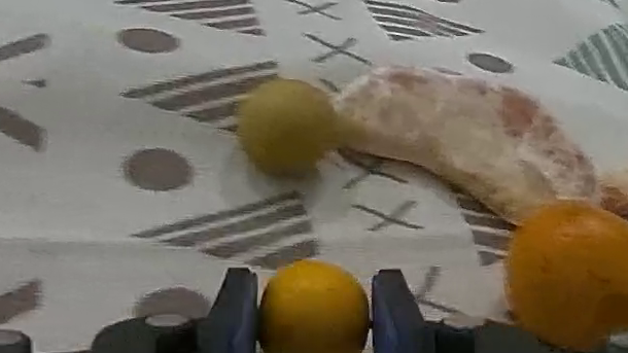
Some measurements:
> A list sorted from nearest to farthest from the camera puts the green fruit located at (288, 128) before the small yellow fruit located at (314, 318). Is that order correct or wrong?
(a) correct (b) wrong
b
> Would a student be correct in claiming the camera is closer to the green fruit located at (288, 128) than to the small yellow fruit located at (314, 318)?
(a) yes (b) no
b
